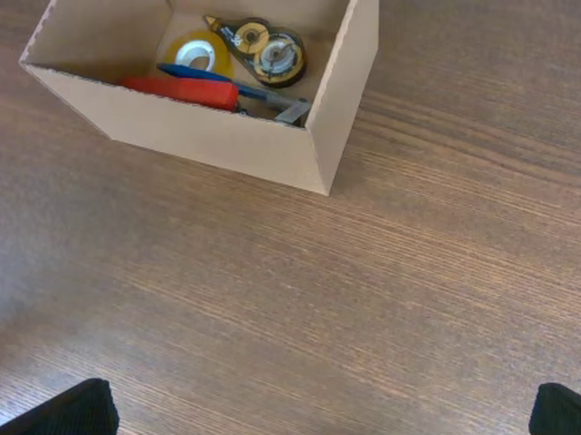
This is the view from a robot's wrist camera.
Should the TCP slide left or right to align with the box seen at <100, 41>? left
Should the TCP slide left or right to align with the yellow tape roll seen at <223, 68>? left
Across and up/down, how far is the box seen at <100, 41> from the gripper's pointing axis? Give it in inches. 6.6 left and 2.9 up
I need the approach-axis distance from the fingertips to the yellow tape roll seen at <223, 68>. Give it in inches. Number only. 12.3
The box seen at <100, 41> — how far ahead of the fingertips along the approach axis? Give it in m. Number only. 0.280
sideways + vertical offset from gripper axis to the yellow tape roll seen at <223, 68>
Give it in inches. 3.4 left and 2.0 up
